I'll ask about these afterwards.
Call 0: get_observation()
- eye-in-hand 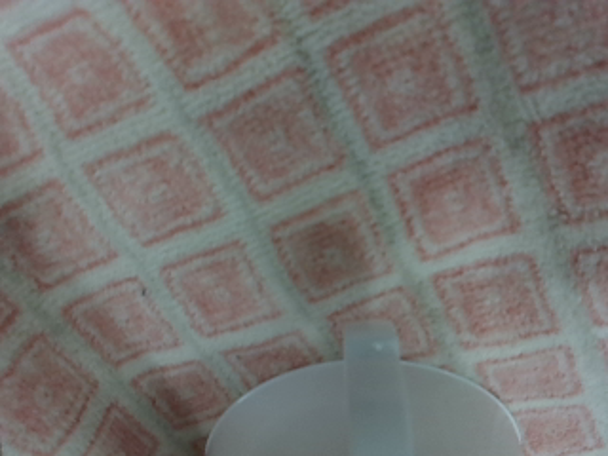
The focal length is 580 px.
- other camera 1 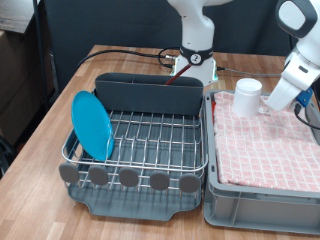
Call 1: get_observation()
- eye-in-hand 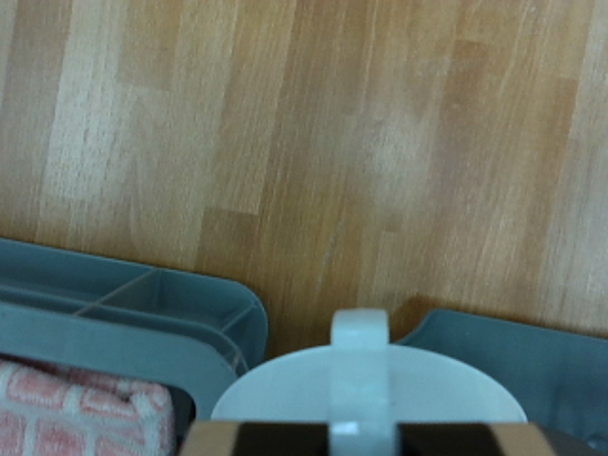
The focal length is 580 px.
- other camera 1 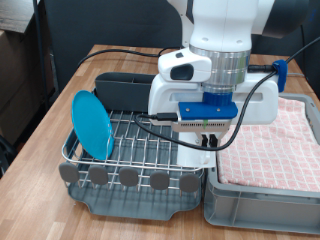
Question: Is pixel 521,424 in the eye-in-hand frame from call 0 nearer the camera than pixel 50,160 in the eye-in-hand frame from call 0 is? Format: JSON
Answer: {"estimate": false}

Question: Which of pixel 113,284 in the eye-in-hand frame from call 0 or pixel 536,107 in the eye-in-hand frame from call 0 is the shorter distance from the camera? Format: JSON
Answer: {"estimate": "pixel 536,107 in the eye-in-hand frame from call 0"}

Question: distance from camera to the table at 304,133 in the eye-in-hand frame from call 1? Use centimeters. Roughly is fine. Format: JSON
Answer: {"estimate_cm": 30}

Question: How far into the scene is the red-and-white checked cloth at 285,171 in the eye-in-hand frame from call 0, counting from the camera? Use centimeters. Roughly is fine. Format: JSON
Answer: {"estimate_cm": 10}

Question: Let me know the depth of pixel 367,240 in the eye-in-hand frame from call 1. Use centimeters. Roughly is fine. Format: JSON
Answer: {"estimate_cm": 30}

